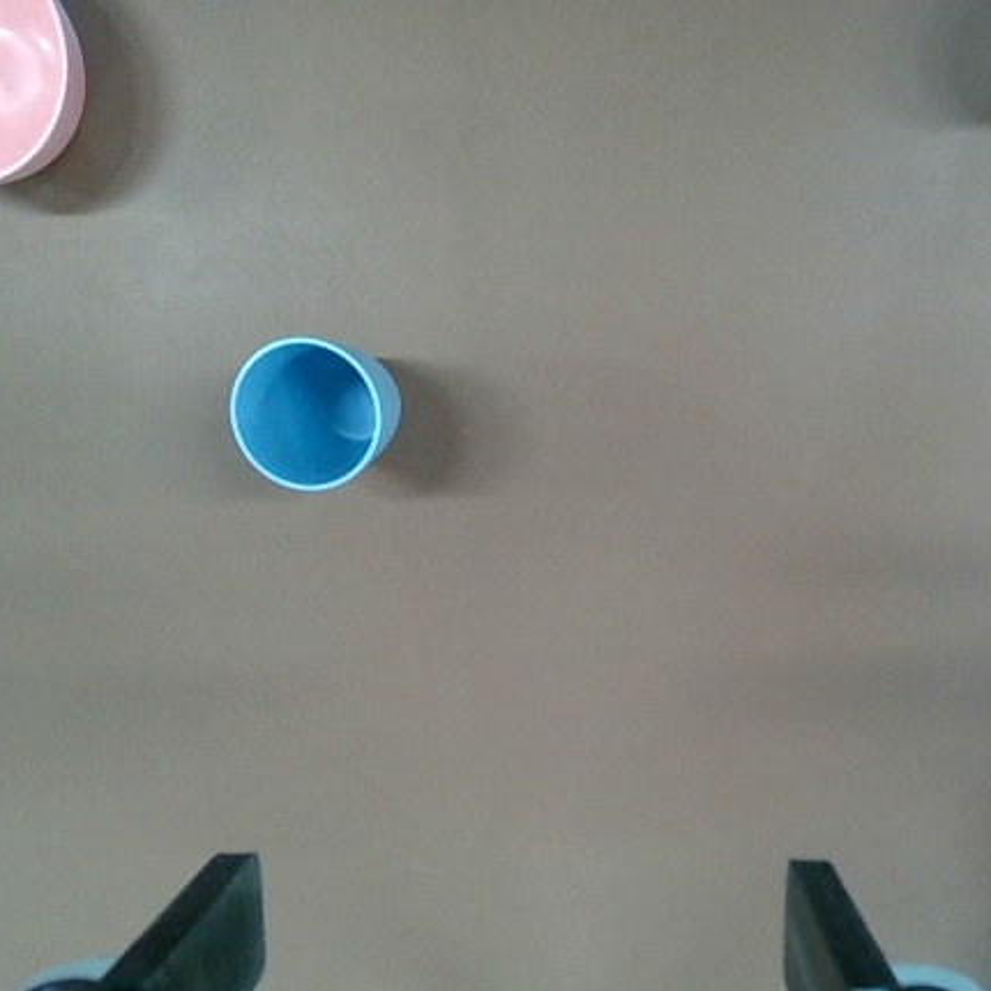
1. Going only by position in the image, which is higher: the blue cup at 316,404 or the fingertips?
The blue cup at 316,404
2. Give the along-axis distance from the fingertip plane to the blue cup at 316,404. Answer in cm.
40.2 centimeters
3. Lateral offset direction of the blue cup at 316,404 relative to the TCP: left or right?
Left
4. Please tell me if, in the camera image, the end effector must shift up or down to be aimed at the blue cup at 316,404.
Up
